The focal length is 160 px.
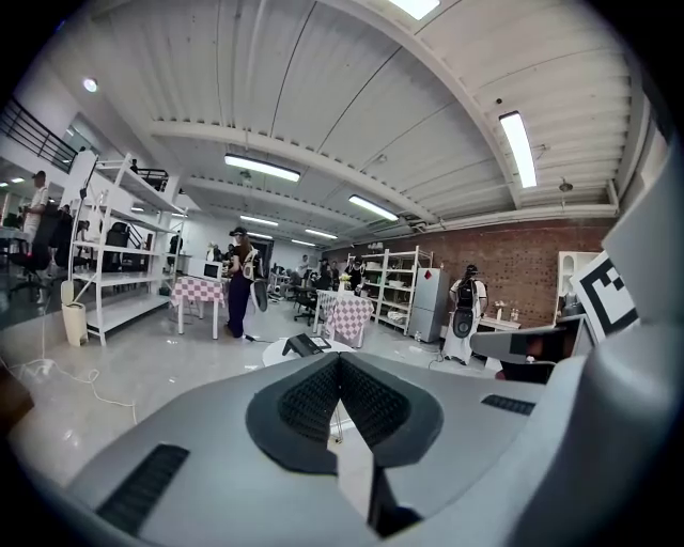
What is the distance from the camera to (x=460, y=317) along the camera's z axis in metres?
2.05

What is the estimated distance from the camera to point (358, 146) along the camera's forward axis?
1903 millimetres

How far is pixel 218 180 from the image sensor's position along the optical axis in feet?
9.89

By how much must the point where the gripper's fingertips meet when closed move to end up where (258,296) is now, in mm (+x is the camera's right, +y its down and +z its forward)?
(-1108, 224, 1987)

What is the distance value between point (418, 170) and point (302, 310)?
397.3 cm

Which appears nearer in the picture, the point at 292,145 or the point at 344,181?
the point at 292,145

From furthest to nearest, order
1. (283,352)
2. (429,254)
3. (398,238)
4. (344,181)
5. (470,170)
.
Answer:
(398,238) → (429,254) → (344,181) → (470,170) → (283,352)

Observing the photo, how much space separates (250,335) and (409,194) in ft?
12.50

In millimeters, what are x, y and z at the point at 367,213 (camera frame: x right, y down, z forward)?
(811, -1741, 4201)

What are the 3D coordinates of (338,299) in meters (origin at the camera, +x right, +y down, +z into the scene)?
(0.010, 0.311, 2.136)

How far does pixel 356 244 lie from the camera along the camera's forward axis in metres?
5.67

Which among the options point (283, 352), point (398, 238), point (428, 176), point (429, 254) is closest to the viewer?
point (283, 352)

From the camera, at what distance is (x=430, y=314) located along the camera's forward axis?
112.17 inches

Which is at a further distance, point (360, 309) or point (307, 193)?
point (307, 193)

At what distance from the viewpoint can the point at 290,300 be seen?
17.625 ft

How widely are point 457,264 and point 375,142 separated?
2883 mm

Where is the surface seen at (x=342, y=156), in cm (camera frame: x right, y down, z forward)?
(7.9, -186.8, 216.3)

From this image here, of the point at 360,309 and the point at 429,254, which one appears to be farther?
the point at 429,254

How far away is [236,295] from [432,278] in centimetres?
339.2

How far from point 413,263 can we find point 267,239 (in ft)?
15.45

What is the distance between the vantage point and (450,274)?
314.0cm

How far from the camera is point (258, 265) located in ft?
6.90

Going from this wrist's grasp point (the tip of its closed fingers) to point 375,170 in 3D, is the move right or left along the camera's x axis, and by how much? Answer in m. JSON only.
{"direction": "right", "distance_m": 0.629}

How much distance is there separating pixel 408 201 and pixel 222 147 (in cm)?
364.7

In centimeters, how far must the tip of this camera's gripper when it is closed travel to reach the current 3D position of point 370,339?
305.4

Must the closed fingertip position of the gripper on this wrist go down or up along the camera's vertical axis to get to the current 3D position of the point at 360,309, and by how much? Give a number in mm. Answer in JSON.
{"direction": "down", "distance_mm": 423}

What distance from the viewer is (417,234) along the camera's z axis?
158.69 inches
